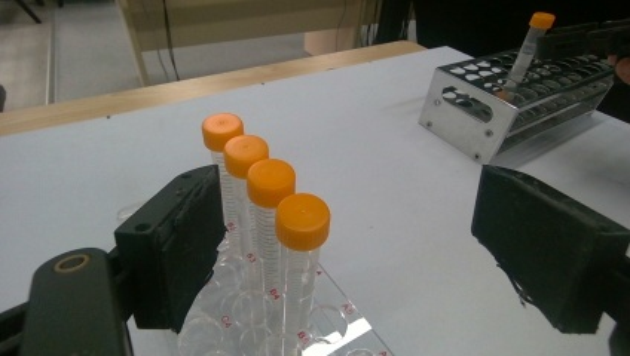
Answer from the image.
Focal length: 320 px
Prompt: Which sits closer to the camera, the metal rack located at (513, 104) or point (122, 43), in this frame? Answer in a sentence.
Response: I'd say the metal rack located at (513, 104).

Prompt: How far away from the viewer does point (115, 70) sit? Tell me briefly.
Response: Somewhere near 1.965 m.

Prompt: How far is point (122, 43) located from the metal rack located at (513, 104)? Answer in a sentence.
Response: My estimate is 2.686 m.

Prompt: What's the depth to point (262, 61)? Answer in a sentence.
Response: It's about 2.183 m away.

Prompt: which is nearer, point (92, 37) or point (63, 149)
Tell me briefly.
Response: point (63, 149)

